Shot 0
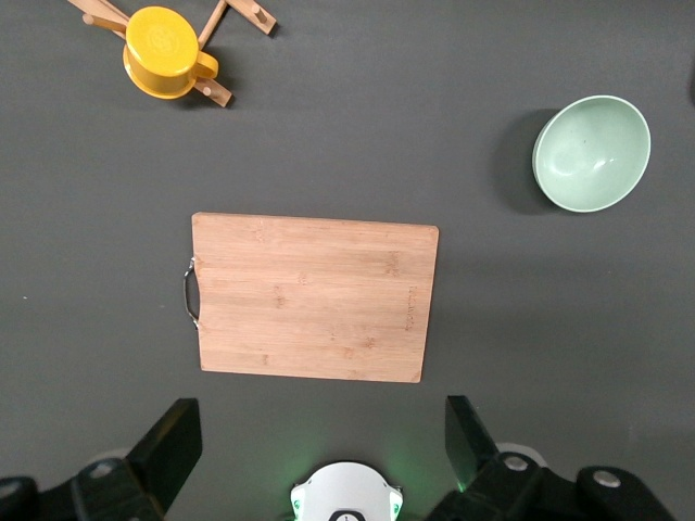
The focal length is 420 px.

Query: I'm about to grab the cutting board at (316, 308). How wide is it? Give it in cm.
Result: 32.8 cm.
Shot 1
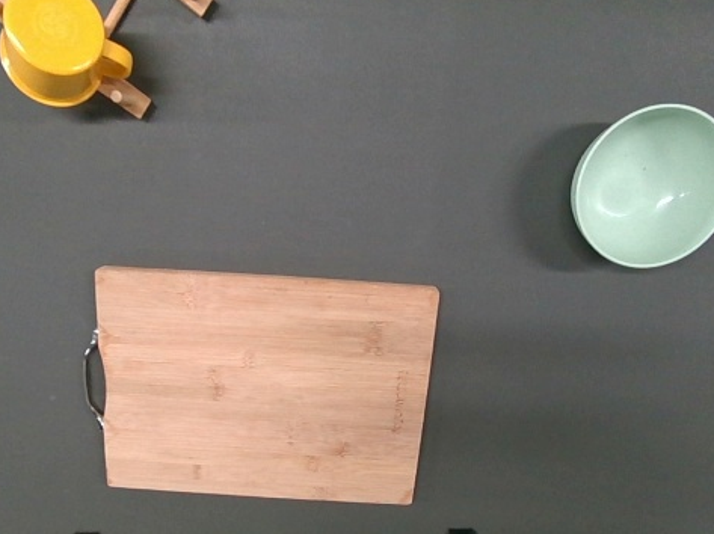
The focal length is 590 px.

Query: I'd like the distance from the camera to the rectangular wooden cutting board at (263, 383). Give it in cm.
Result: 59.4 cm.
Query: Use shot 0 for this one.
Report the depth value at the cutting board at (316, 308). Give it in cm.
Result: 60.1 cm.
